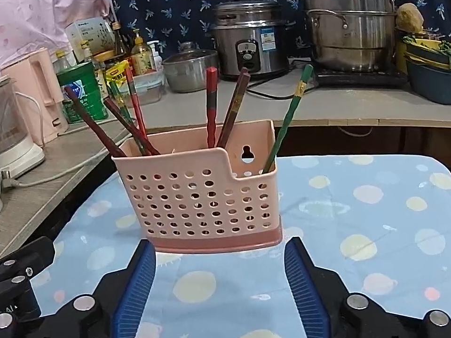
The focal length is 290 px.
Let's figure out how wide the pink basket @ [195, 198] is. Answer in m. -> 0.176 metres wide.
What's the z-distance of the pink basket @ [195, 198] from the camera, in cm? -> Its depth is about 32.8 centimetres.
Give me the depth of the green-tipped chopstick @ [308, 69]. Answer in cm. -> 29.8 centimetres or so.
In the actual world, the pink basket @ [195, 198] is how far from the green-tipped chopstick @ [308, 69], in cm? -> Estimated: 19.2 centimetres.
